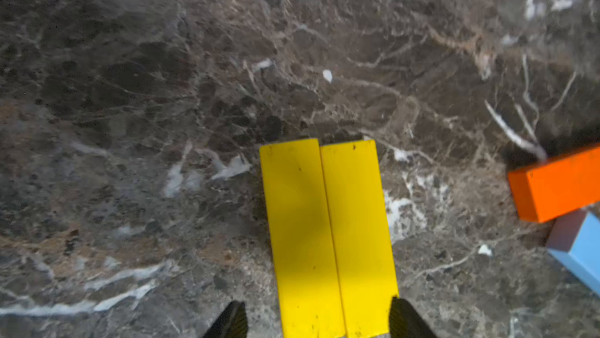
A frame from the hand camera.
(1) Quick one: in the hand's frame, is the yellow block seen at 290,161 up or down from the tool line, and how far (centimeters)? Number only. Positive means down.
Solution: -3.0
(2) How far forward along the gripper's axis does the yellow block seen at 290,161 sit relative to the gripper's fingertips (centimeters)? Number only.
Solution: 5.3
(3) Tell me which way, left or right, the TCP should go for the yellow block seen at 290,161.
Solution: left
